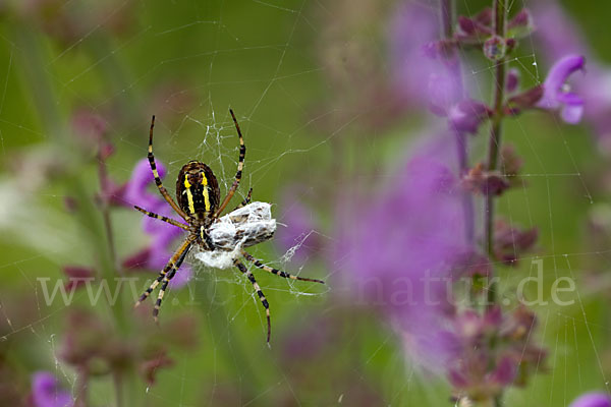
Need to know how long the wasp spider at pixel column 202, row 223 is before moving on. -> 4.1 cm.
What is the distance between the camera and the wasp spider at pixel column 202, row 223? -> 20.9 cm.
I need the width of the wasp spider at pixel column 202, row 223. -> 2.5 cm.
